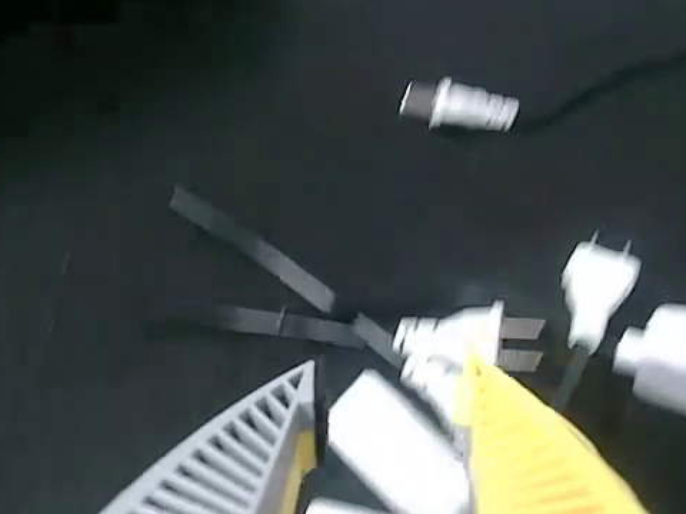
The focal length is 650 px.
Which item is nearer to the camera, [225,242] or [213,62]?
[225,242]

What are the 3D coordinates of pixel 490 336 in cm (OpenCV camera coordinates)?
(5.4, 2.9, 23.7)

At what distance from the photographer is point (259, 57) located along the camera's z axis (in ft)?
1.189

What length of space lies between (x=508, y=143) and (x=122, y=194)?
182 mm

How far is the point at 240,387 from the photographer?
239mm

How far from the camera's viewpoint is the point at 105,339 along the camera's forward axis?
0.257 meters

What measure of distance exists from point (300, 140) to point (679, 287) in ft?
0.589

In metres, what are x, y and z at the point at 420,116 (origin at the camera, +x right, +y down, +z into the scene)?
(0.039, -0.070, 0.322)

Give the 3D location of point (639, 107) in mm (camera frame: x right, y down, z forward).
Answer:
(143, -72, 314)

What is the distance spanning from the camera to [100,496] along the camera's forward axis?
0.219 m

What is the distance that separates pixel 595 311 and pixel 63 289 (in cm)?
21.2

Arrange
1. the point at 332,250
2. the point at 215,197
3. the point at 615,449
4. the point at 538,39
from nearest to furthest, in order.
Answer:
the point at 615,449 < the point at 332,250 < the point at 215,197 < the point at 538,39

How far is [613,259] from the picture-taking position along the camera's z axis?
261mm

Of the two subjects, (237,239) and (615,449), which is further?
(237,239)

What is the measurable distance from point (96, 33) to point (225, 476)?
1.187 ft

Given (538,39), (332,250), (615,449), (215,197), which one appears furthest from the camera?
(538,39)

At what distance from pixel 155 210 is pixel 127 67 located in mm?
113

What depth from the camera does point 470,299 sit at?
255 millimetres

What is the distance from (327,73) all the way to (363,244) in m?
0.119

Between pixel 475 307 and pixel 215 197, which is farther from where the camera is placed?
pixel 215 197

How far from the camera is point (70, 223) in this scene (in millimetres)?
297

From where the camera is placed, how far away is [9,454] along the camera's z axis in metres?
0.231

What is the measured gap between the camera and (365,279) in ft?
0.869
